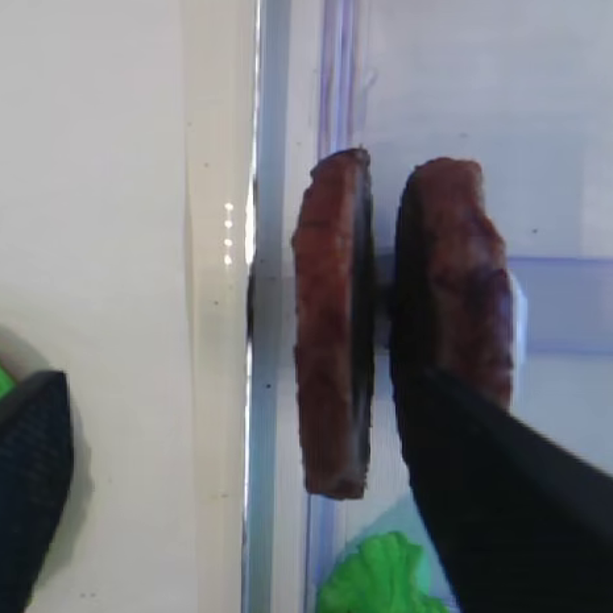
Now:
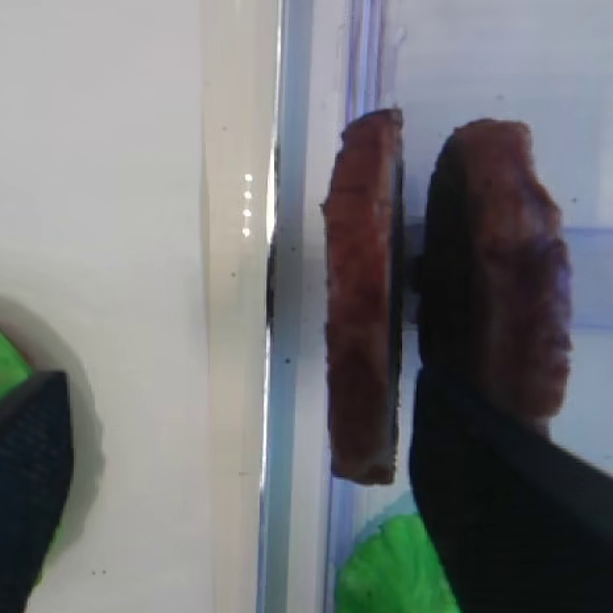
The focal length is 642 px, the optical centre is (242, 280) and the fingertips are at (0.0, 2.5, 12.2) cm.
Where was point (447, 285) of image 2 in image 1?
[409, 312]
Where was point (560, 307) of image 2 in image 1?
[503, 330]
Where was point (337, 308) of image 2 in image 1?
[305, 333]
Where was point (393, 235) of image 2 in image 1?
[354, 265]
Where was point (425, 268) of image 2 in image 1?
[394, 295]
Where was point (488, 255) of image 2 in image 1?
[439, 283]
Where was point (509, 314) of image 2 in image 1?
[457, 336]
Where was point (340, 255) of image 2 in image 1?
[306, 284]
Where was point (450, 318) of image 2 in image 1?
[411, 342]
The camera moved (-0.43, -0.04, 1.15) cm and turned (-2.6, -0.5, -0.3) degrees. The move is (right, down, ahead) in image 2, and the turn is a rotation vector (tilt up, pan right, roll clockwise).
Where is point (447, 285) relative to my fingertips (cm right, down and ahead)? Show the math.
Match in image 1: (409, 312)
Lens distortion: small
Corrected for the turn = (409, 312) rotated by (2.6, 0.5, 0.3) degrees = (415, 284)
Parallax in x = 415 − 447 = -32 px
Pixels from centre = 415 − 242 = 173 px
Depth = (focal length × move right − pixels from centre × move ahead) / parallax = (642 × (-0.43) − 173 × 1.15) / (-32) = (-276.06 − 198.95) / (-32) = -475.01 / (-32) = 14.8 cm
Right of the camera = (x − centre x) × depth / focal length = (447 − 242) × 14.8 / 642 = 4.7 cm
Down from the camera = (y − centre y) × depth / focal length = (285 − 280) × 14.8 / 642 = 0.1 cm
From the fingertips = (right, down, depth) − fingertips = (4.7, 0.1, 14.8) − (0.0, 2.5, 12.2) = (4.7, -2.4, 2.6) cm
Between the fingers? no
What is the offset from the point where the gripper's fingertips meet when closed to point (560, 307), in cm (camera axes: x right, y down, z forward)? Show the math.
Match in image 1: (503, 330)
Lens distortion: small
Corrected for the turn = (503, 330) rotated by (2.6, 0.5, 0.3) degrees = (509, 302)
Parallax in x = 509 − 560 = -51 px
Pixels from centre = 509 − 242 = 267 px
Depth = (focal length × move right − pixels from centre × move ahead) / parallax = (642 × (-0.43) − 267 × 1.15) / (-51) = (-276.06 − 307.05) / (-51) = -583.11 / (-51) = 11.4 cm
Right of the camera = (x − centre x) × depth / focal length = (560 − 242) × 11.4 / 642 = 5.6 cm
Down from the camera = (y − centre y) × depth / focal length = (307 − 280) × 11.4 / 642 = 0.5 cm
From the fingertips = (right, down, depth) − fingertips = (5.6, 0.5, 11.4) − (0.0, 2.5, 12.2) = (5.6, -2.0, -0.8) cm
Between the fingers? no
